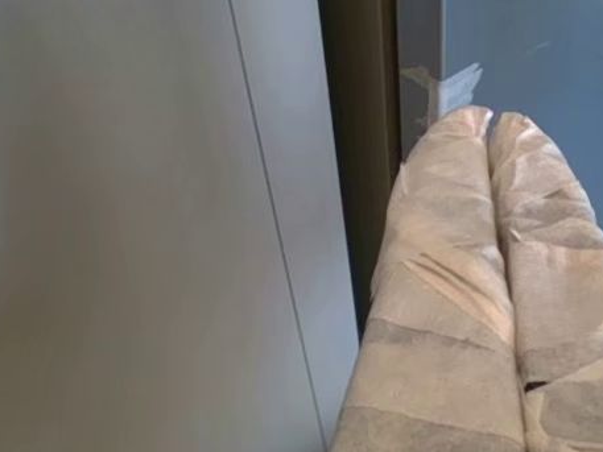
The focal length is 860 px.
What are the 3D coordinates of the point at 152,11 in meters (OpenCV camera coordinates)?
(-0.085, -0.125, 0.510)

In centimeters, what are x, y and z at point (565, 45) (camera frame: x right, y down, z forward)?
(21.4, -14.8, 68.2)

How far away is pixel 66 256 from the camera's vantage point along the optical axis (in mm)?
589

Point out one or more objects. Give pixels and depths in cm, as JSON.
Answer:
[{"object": "bottom door", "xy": [595, 8], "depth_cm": 68.0}]

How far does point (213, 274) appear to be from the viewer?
70.5 cm

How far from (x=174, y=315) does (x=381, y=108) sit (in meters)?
0.23

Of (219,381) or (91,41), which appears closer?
(91,41)

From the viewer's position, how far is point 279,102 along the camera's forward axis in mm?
631

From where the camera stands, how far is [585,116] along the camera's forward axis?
30.99 inches

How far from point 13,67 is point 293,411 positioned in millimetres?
570

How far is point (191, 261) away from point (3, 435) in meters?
0.18

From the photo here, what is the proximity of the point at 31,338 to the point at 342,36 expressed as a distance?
30.4 cm

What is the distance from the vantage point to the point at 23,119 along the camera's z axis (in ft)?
1.64

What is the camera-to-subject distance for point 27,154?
0.52 m

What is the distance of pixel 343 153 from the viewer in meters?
0.77

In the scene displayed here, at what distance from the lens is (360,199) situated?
2.606 feet
